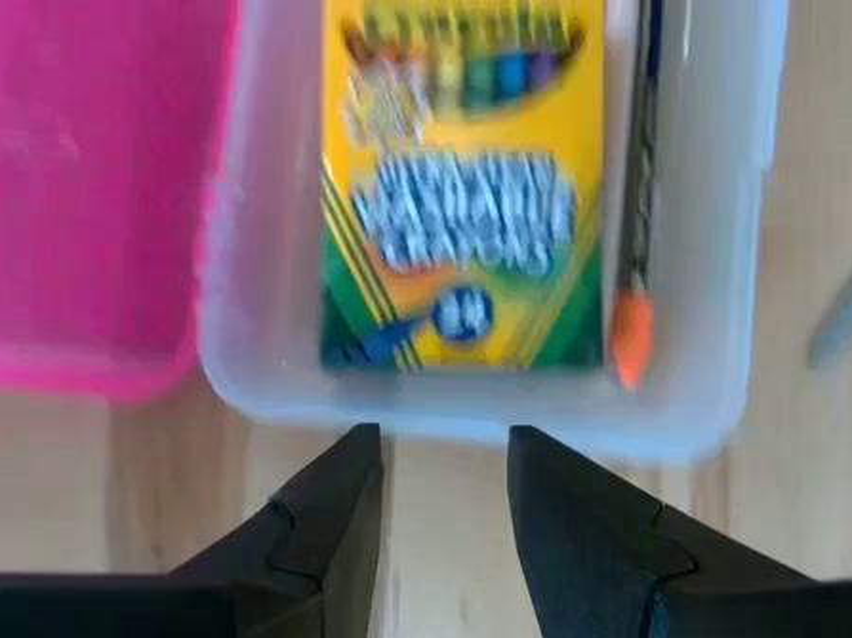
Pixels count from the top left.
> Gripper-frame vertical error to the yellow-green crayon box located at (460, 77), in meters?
It's 0.07 m up.
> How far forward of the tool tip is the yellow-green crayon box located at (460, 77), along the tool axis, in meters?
That'd be 0.07 m.
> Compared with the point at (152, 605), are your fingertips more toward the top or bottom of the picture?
The fingertips are closer to the top edge than the point at (152, 605).
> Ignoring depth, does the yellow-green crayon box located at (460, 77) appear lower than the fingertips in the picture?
No.
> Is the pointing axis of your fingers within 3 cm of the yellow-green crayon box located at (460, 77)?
No
